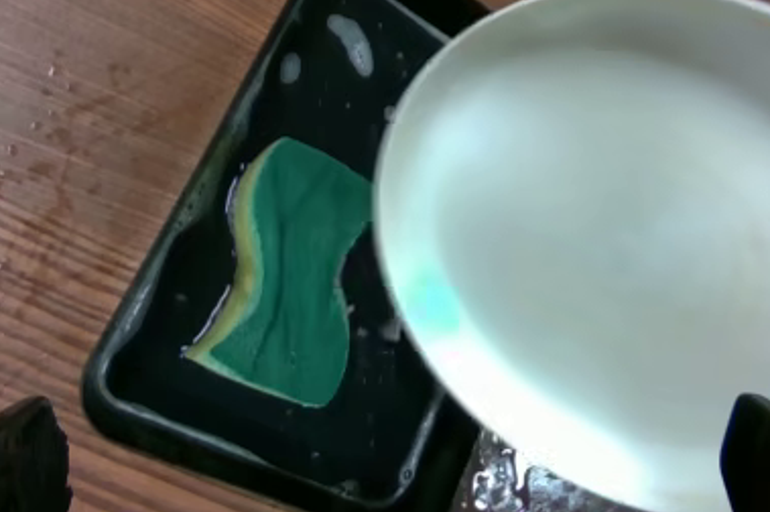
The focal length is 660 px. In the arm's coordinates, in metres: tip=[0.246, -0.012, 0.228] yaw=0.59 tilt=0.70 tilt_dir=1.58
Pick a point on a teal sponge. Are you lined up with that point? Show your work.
Teal sponge: at (287, 271)
Going straight down, the gripper lands at: (178, 321)
Gap right in the picture ~ 0.046 m
Gap up in the picture ~ 0.024 m
Picture right, in the arm's axes = (cos(yaw), sin(yaw)) = (cos(0.59), sin(0.59)) = (0.831, 0.556)
Picture up, in the arm's axes = (-sin(yaw), cos(yaw)) = (-0.556, 0.831)
Move = gap right * picture right + gap up * picture up = 0.046 * (0.831, 0.556) + 0.024 * (-0.556, 0.831) = (0.025, 0.046) m
New position = tip + move = (0.246, -0.012) + (0.025, 0.046) = (0.271, 0.034) m
Distance to move = sqrt(0.025**2 + 0.046**2) = 0.052 m
Lined up (within 0.02 m)? 0.052 >= 0.02, so no
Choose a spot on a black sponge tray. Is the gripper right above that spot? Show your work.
Black sponge tray: at (141, 370)
Going straight down, the gripper lands at: (178, 321)
Gap right in the picture ~ -0.016 m
Gap up in the picture ~ -0.022 m
Picture right, in the arm's axes = (cos(yaw), sin(yaw)) = (cos(0.59), sin(0.59)) = (0.831, 0.556)
Picture up, in the arm's axes = (-sin(yaw), cos(yaw)) = (-0.556, 0.831)
Move = gap right * picture right + gap up * picture up = -0.016 * (0.831, 0.556) + (-0.022) * (-0.556, 0.831) = (-0.001, -0.027) m
New position = tip + move = (0.246, -0.012) + (-0.001, -0.027) = (0.245, -0.039) m
Distance to move = sqrt((-0.001)**2 + (-0.027)**2) = 0.027 m
Lined up (within 0.02 m)? 0.027 >= 0.02, so no
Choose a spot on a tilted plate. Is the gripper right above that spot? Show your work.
Tilted plate: at (679, 238)
Going straight down, the gripper lands at: (178, 321)
Gap right in the picture ~ 0.130 m
Gap up in the picture ~ 0.034 m
Picture right, in the arm's axes = (cos(yaw), sin(yaw)) = (cos(0.59), sin(0.59)) = (0.831, 0.556)
Picture up, in the arm's axes = (-sin(yaw), cos(yaw)) = (-0.556, 0.831)
Move = gap right * picture right + gap up * picture up = 0.130 * (0.831, 0.556) + 0.034 * (-0.556, 0.831) = (0.089, 0.101) m
New position = tip + move = (0.246, -0.012) + (0.089, 0.101) = (0.335, 0.089) m
Distance to move = sqrt(0.089**2 + 0.101**2) = 0.135 m
Lined up (within 0.02 m)? 0.135 >= 0.02, so no
